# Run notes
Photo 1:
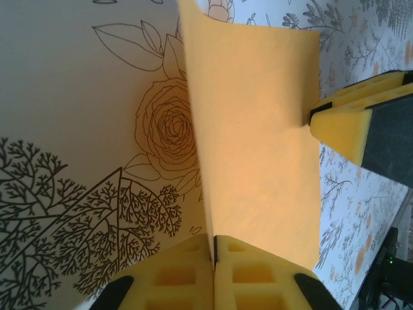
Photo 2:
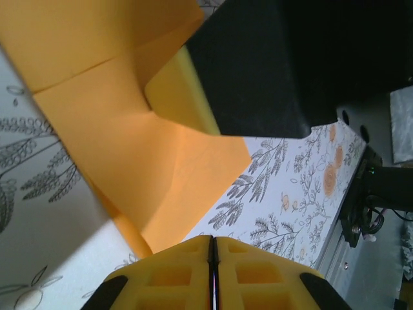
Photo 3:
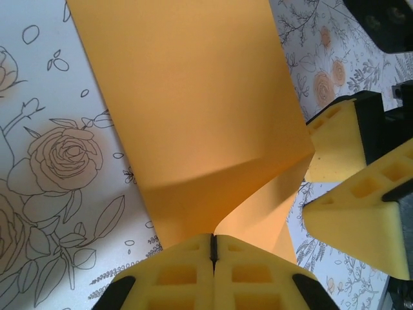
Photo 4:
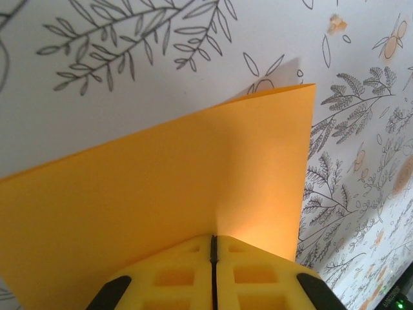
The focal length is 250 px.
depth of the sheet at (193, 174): 7.6 cm
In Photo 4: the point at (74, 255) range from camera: 6.4 cm
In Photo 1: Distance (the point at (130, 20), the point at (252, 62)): 6.9 cm
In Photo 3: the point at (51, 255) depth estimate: 9.6 cm
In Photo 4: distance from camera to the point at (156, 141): 6.6 cm
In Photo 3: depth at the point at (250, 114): 14.9 cm
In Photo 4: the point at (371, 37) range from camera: 11.1 cm
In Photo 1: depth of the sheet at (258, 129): 14.3 cm
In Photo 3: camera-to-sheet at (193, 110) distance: 13.2 cm
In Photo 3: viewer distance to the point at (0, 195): 8.8 cm
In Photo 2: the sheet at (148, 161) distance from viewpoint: 12.1 cm
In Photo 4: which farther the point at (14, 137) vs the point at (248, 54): the point at (248, 54)
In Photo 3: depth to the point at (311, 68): 22.3 cm
